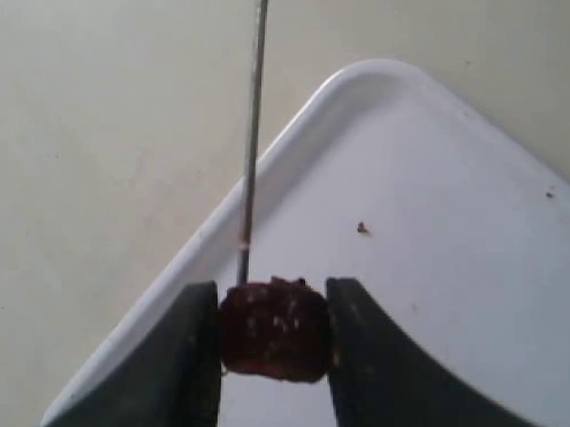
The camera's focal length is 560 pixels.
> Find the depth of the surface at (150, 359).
Around 9 centimetres.
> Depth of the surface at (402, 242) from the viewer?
Around 24 centimetres.
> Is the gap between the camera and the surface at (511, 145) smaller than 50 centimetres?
Yes.
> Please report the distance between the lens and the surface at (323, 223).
Around 25 centimetres.
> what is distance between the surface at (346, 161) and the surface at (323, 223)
Around 3 centimetres.
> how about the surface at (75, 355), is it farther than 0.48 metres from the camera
No.
